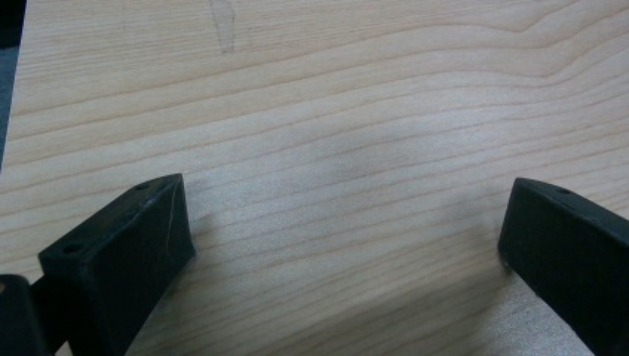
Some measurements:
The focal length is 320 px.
A string stretched from the point at [24, 242] to the point at [371, 318] would measure 10.6 centimetres.
From where the picture was taken, the point at [371, 318] is about 8.9 centimetres away.
The actual distance between the point at [399, 226] and the point at [607, 64] is close to 11.2 centimetres.
The estimated depth of the point at [266, 291] from the camera is 9.2 centimetres.
The z-distance from the camera to the point at [58, 74] is 12.4 centimetres.
From where the picture was taken, the point at [607, 64] is about 12.7 centimetres away.
